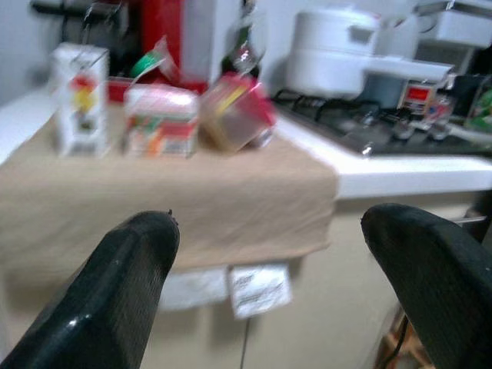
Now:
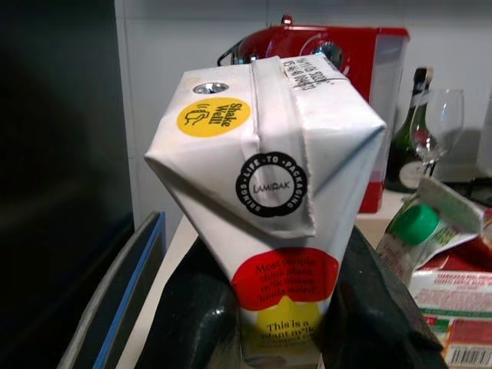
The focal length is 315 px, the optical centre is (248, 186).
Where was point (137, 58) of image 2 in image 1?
out of view
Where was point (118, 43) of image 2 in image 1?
out of view
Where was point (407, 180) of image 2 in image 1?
hidden
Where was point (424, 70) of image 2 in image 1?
out of view
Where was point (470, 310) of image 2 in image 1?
[171, 112]
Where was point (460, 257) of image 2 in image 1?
[163, 79]
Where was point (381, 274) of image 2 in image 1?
on the gripper
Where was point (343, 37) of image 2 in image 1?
out of view
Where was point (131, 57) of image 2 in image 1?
out of view
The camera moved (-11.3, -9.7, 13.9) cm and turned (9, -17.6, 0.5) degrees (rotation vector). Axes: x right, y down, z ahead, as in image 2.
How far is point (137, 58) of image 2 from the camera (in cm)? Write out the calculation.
In image 1: out of view, so can't triangulate
Depth: about 60.3 cm
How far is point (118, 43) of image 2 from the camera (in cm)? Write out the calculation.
In image 1: out of view, so can't triangulate
Depth: about 58.7 cm
